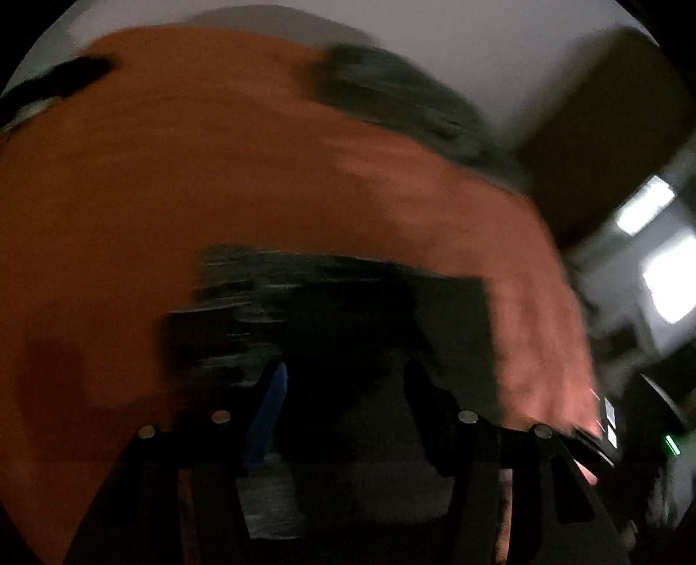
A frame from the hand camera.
real distance the point at (291, 196) to the point at (420, 134) - 33.8cm
the point at (530, 257) distance from the point at (175, 267) - 60.1cm
the point at (261, 199) camera distance - 24.6cm
3D distance between the point at (261, 199) and the point at (284, 110) - 22.2cm
which farther the point at (291, 196) or the point at (530, 257) - the point at (530, 257)
closer: the point at (284, 110) or the point at (420, 134) - the point at (284, 110)
